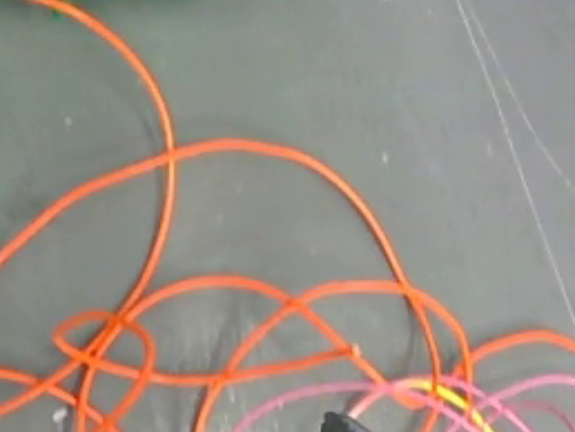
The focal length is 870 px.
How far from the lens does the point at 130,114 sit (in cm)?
24.0

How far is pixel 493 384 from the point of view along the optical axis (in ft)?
0.913

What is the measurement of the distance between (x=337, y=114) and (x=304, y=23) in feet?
0.093

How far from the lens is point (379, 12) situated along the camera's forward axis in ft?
0.919

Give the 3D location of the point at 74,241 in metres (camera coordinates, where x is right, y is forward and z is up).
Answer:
(-0.057, 0.228, -0.007)

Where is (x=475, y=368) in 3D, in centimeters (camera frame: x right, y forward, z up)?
(5.7, 27.6, -4.7)

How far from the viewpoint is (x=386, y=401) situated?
26.2cm

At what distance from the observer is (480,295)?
28.1cm

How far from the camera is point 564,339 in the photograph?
29.2 cm

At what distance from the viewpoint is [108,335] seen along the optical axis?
0.227 meters

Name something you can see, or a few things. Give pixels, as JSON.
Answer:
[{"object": "cables", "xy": [148, 348]}]

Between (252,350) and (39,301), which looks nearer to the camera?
(39,301)

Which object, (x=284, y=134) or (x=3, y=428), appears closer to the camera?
(x=3, y=428)

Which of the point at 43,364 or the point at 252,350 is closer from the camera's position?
the point at 43,364

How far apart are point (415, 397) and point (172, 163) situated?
0.330 ft

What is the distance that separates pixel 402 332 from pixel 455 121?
0.068 metres

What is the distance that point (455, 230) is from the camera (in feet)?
0.920

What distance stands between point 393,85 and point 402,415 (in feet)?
0.325
